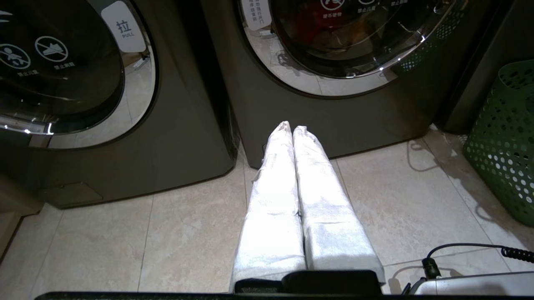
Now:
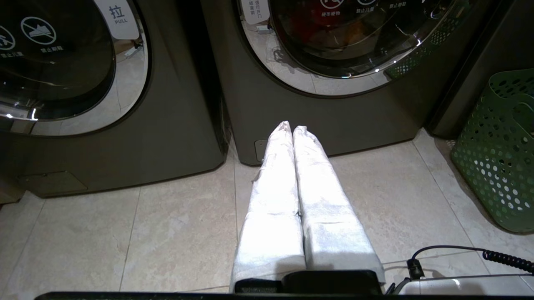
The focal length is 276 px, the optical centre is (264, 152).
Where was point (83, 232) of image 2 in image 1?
[99, 241]
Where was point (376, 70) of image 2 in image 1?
[380, 68]
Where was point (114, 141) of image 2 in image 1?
[126, 151]
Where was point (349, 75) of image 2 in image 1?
[354, 74]
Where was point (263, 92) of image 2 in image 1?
[269, 96]
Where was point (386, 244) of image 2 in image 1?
[400, 244]
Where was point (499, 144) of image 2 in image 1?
[513, 137]
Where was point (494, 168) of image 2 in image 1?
[510, 162]
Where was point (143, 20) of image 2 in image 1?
[149, 32]
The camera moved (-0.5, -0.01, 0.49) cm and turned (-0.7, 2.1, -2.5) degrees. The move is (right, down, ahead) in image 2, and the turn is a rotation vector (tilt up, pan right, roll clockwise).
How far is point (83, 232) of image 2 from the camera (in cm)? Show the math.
In image 1: (99, 241)
Lens distortion: small
Without the rotation = (99, 241) rotated by (0.7, -2.1, 2.5) degrees = (82, 232)
Disparity in x = 82 - 83 = -1 px, too small to triangulate
Estimated depth: about 92.6 cm
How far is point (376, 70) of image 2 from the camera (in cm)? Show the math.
In image 1: (380, 68)
Lens distortion: small
Without the rotation = (380, 68) rotated by (0.7, -2.1, 2.5) degrees = (372, 70)
Disparity in x = 372 - 376 = -4 px, too small to triangulate
Estimated depth: about 71.9 cm
